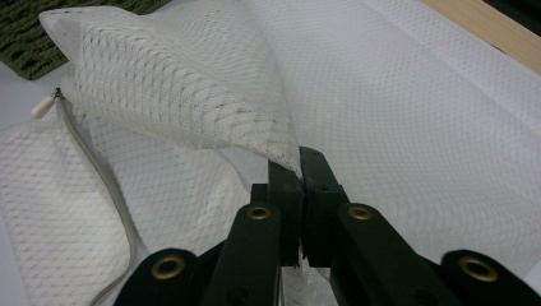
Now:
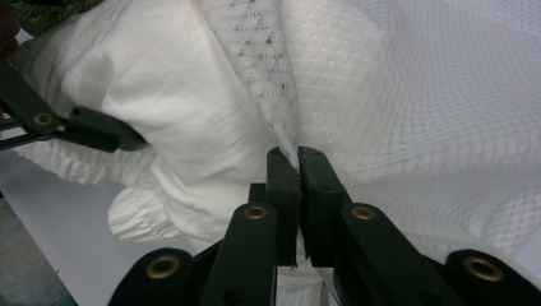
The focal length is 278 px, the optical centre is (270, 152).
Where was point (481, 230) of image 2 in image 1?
hidden
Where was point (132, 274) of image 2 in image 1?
on the gripper
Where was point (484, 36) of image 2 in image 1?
[445, 89]
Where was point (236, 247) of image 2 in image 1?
on the gripper
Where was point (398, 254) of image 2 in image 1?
on the gripper
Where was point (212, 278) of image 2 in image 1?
on the gripper
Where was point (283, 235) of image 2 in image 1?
on the gripper
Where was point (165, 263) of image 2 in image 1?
on the gripper
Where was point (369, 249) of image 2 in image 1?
on the gripper
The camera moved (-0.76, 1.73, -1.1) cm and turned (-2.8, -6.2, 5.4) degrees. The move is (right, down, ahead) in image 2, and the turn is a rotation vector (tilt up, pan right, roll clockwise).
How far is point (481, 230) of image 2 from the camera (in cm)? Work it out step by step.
Match in image 1: hidden, so can't triangulate
Depth ≈ 19.7 cm
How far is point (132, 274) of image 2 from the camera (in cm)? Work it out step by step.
Match in image 1: it moves with the camera, so can't triangulate
Depth ≈ 5.5 cm
